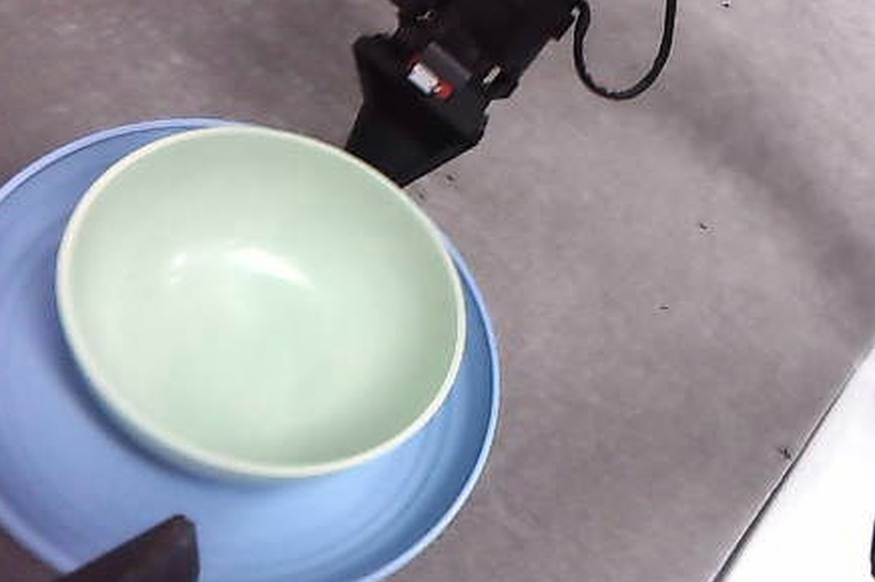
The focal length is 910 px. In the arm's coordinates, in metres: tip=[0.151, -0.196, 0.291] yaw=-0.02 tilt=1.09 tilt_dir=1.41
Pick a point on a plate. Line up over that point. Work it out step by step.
Plate: at (5, 418)
Going straight down, the gripper lands: below the picture
Error right in the picture: about -0.141 m
Error up in the picture: about 0.119 m
Picture right, in the arm's axes = (cos(yaw), sin(yaw)) = (cos(-0.02), sin(-0.02)) = (1.000, -0.020)
Picture up, in the arm's axes = (-sin(yaw), cos(yaw)) = (0.020, 1.000)
Move = error right * picture right + error up * picture up = -0.141 * (1.000, -0.020) + 0.119 * (0.020, 1.000) = (-0.139, 0.122) m
Target = tip + move = (0.151, -0.196) + (-0.139, 0.122) = (0.012, -0.074) m
Length of the move = sqrt((-0.139)^2 + 0.122^2) = 0.185 m
Lined up to begin with (within 0.02 m)? 0.185 >= 0.02, so no
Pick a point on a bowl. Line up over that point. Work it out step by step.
Bowl: at (253, 289)
Going straight down, the gripper lands: below the picture
Error right in the picture: about -0.074 m
Error up in the picture: about 0.195 m
Picture right, in the arm's axes = (cos(yaw), sin(yaw)) = (cos(-0.02), sin(-0.02)) = (1.000, -0.020)
Picture up, in the arm's axes = (-sin(yaw), cos(yaw)) = (0.020, 1.000)
Move = error right * picture right + error up * picture up = -0.074 * (1.000, -0.020) + 0.195 * (0.020, 1.000) = (-0.070, 0.196) m
Target = tip + move = (0.151, -0.196) + (-0.070, 0.196) = (0.081, 0.000) m
Length of the move = sqrt((-0.070)^2 + 0.196^2) = 0.208 m
Lined up to begin with (within 0.02 m)? 0.208 >= 0.02, so no
